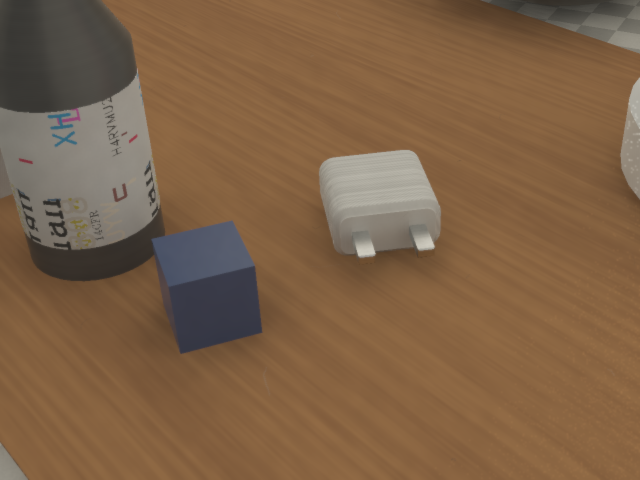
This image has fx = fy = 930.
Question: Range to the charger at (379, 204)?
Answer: 14 inches

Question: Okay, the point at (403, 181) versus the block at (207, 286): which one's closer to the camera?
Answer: The block at (207, 286)

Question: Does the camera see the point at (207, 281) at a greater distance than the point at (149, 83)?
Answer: No

